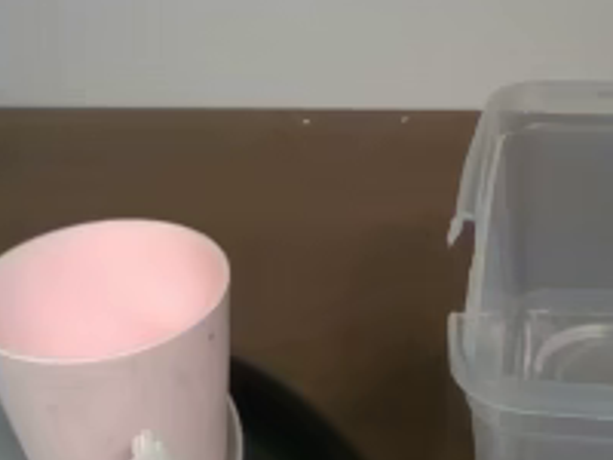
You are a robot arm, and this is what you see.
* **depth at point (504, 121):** 36.7 centimeters
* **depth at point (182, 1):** 62.9 centimeters
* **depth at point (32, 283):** 32.4 centimeters
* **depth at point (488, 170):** 32.7 centimeters
